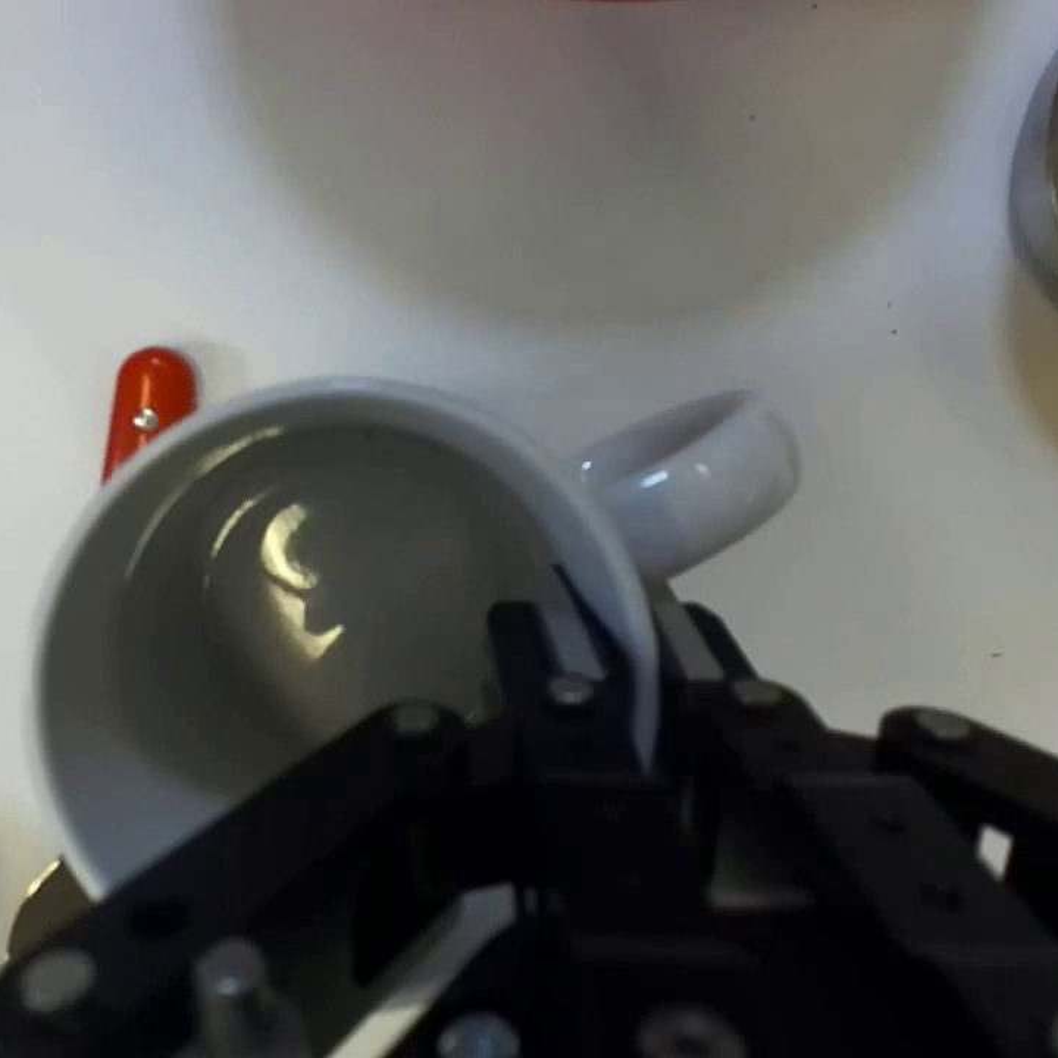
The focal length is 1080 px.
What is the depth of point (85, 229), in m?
0.250
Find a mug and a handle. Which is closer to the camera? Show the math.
Mug: at (299, 553), depth ≈ 20.5 cm
Handle: at (691, 475), depth ≈ 17.3 cm
Compare the depths: 17.3 < 20.5
Answer: handle
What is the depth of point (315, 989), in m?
0.099
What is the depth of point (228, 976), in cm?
8.6
